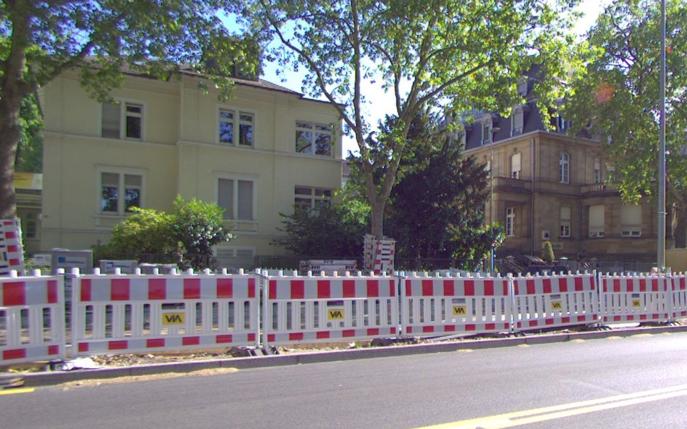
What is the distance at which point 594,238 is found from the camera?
39.8 meters

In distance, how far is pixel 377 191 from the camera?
23.2m

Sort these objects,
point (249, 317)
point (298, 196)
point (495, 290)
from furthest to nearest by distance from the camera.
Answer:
point (298, 196) > point (249, 317) > point (495, 290)

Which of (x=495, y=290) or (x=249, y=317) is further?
(x=249, y=317)

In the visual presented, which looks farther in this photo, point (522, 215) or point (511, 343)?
point (522, 215)

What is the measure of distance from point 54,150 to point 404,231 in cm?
1701

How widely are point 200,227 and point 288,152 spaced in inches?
318

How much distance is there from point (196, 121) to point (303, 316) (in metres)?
14.6

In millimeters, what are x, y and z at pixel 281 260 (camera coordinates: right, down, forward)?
(-2822, 2103, 25984)

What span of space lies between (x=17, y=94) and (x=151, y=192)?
10487 millimetres

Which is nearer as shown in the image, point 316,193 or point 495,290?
point 495,290

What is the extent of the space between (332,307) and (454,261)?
10.8 meters

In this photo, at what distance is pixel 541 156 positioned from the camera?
133 feet

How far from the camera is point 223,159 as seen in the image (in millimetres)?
28963

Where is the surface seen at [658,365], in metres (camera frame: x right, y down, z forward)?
(4.24, 1.95, 6.87)

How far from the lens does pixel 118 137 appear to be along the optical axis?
2845 centimetres

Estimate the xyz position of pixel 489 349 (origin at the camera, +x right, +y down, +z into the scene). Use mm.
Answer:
(2374, 2100, 8601)

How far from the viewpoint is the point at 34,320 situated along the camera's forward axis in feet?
54.9

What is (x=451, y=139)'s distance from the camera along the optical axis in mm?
29537

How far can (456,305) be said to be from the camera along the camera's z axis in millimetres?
21705

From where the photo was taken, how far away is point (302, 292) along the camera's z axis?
7.82 meters

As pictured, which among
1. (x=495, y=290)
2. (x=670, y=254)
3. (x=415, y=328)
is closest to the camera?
(x=415, y=328)

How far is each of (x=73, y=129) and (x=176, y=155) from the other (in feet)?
15.0
